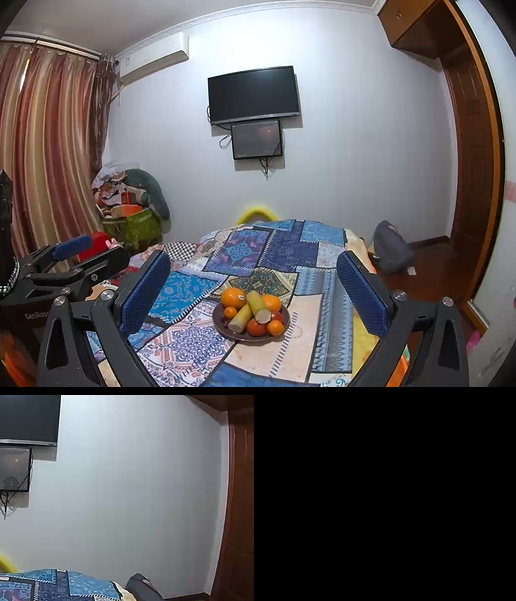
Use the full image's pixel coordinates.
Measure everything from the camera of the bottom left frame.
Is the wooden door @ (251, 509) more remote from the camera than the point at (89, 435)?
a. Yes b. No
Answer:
a. Yes
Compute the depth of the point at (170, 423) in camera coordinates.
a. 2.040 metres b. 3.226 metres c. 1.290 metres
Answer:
a. 2.040 metres
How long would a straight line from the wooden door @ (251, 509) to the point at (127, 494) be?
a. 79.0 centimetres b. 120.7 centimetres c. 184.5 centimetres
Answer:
b. 120.7 centimetres
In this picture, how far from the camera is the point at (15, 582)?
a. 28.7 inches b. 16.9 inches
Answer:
a. 28.7 inches
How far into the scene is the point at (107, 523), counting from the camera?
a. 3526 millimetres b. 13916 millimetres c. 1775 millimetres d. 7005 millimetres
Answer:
c. 1775 millimetres
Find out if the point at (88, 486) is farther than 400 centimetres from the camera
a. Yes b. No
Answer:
b. No
